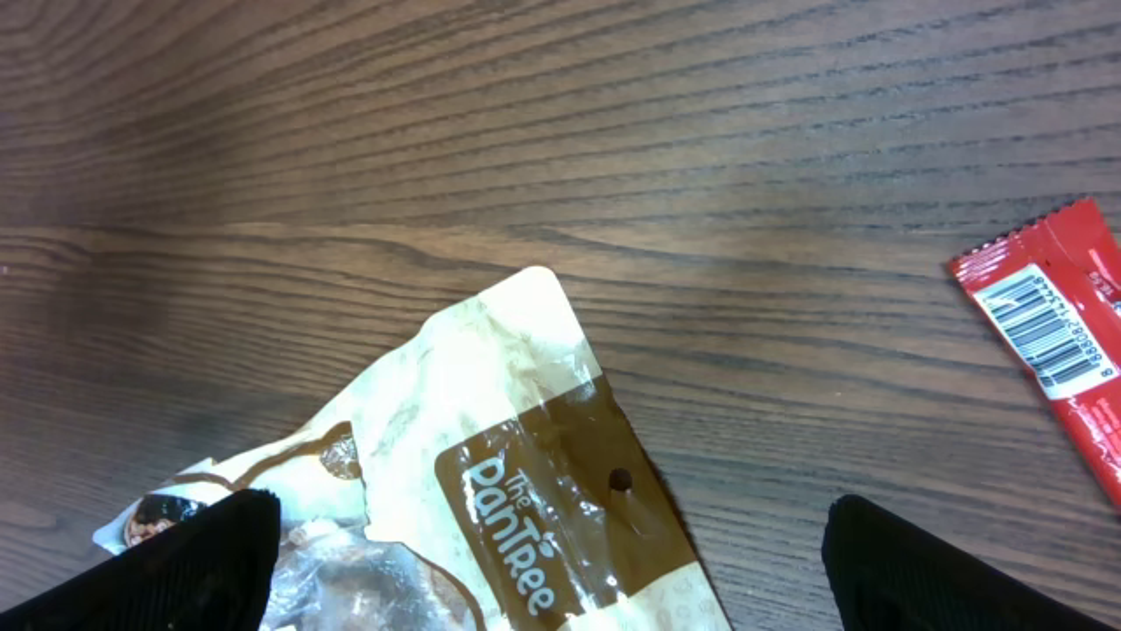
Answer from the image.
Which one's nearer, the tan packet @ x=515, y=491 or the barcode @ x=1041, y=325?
barcode

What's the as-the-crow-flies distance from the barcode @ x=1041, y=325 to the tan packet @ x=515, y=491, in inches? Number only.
6.2

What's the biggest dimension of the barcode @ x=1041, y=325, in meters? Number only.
0.034

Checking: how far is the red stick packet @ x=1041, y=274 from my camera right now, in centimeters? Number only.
14.7

